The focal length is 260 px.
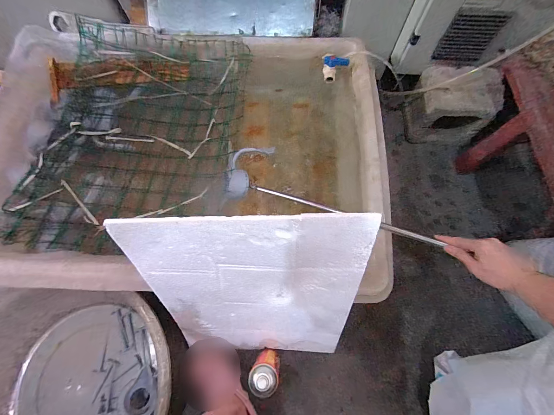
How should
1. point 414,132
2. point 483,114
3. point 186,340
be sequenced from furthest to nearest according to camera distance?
1. point 414,132
2. point 483,114
3. point 186,340

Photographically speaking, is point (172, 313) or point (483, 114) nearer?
point (172, 313)

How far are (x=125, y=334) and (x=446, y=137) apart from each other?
120.1cm

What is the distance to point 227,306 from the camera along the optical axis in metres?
0.58

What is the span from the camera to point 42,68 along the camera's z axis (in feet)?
2.56

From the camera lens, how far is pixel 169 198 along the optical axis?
2.266ft

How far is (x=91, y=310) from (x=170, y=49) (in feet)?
2.75

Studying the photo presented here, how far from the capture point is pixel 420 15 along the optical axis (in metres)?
0.76

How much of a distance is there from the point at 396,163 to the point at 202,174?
2.173 ft

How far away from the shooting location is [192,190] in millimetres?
699

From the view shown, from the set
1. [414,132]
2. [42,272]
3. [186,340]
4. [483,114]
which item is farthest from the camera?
[414,132]

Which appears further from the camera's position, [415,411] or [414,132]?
[414,132]

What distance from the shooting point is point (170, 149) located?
75.7 centimetres

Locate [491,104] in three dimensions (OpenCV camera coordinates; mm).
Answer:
(671, -323, 807)

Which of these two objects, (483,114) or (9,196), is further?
(483,114)

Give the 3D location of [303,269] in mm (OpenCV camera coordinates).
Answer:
(48, 111, 462)

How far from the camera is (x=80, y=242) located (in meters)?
0.64

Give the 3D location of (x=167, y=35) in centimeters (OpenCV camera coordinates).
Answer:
(-34.6, -54.4, 81.5)

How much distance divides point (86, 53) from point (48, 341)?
860 millimetres

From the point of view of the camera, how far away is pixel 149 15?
86.1 cm

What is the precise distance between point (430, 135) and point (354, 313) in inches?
25.87

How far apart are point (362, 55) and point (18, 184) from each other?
103.6 cm

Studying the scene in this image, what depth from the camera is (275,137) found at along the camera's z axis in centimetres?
87.8
